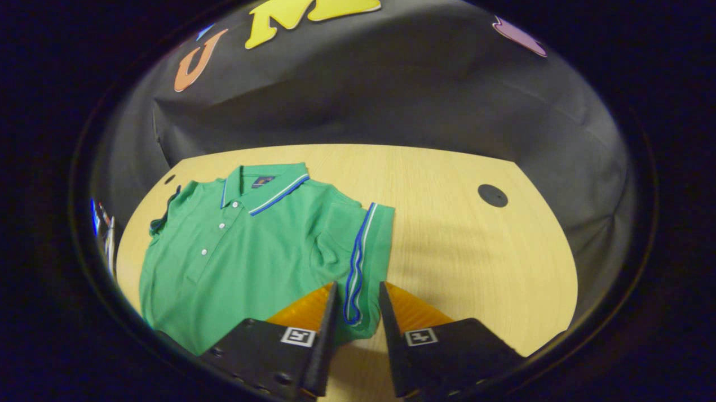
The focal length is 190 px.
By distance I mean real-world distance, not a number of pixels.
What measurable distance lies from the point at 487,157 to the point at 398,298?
1.302 feet

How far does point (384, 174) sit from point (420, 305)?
219mm

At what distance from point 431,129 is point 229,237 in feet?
1.341

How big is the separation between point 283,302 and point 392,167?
26.3 centimetres

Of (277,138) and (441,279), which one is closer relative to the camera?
(441,279)

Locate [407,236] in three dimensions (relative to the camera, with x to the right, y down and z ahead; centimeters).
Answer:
(5.3, 4.3, 18.5)

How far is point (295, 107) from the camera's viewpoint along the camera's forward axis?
346 millimetres

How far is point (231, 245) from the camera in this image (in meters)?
0.170

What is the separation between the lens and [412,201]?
0.744 feet

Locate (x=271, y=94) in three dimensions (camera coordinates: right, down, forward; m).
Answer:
(-0.204, -0.287, 0.320)

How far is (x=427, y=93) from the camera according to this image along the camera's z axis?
268 mm

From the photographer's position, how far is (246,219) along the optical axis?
20.3cm

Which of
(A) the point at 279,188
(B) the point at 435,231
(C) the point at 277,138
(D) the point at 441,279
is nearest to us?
(D) the point at 441,279

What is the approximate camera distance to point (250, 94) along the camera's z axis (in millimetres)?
317

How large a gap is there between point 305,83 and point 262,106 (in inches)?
5.57

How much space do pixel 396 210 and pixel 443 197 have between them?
0.252 feet

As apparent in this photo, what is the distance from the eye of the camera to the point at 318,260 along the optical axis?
0.540 ft

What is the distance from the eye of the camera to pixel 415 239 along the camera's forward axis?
182 millimetres

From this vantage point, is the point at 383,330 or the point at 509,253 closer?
the point at 383,330

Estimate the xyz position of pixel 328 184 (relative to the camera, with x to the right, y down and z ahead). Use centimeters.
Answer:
(-4.1, -2.7, 25.5)

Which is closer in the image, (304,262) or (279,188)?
(304,262)

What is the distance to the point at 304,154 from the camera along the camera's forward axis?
342 mm

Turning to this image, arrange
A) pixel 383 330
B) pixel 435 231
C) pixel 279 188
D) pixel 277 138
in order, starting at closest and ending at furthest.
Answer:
pixel 383 330, pixel 435 231, pixel 279 188, pixel 277 138
